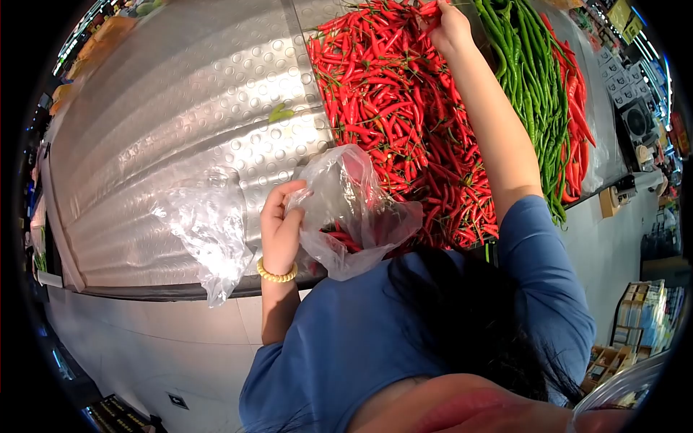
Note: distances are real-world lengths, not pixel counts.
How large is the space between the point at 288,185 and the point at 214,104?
0.296 m

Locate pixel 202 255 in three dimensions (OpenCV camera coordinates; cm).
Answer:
(-37.3, 10.9, 43.1)

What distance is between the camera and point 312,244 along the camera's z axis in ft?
0.901

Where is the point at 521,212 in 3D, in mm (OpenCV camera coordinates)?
(198, 2, 215)

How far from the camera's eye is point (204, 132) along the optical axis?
1.223ft

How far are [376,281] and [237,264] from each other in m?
0.329

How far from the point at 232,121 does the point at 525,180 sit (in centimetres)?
52.1

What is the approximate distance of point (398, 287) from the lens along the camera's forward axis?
0.782 ft

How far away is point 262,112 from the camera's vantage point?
389mm

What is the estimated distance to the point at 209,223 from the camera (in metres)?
0.395

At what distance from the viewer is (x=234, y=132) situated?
0.385 m

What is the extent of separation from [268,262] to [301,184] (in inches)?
4.47

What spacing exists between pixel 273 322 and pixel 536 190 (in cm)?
44.3

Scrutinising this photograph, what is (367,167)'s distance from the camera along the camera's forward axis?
339 mm

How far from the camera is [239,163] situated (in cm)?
41.3

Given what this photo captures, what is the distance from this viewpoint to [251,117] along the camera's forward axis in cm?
38.6

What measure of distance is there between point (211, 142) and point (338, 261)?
0.364m

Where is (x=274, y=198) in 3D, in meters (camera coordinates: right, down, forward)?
(-0.105, -0.014, 0.270)
